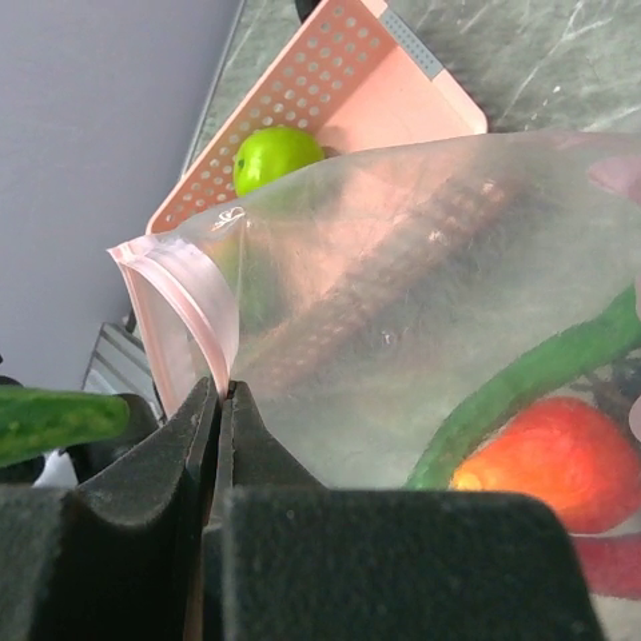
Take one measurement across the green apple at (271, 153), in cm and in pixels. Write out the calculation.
Physical size ≈ 7.2 cm
Endpoints: (233, 171), (310, 135)
Size in the image = √((310 - 233)² + (171 - 135)²) = 85 px
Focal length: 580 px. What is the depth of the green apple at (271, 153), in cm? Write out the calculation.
Distance from the camera = focal length · physical size / size in the image = 580 · 7.2 / 85 = 49.1 cm
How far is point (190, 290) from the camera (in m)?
0.136
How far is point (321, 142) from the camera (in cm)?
53.3
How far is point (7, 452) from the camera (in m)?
0.190
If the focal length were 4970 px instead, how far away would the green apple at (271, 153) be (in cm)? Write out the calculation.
Distance from the camera = focal length · physical size / size in the image = 4970 · 7.2 / 85 = 421.0 cm
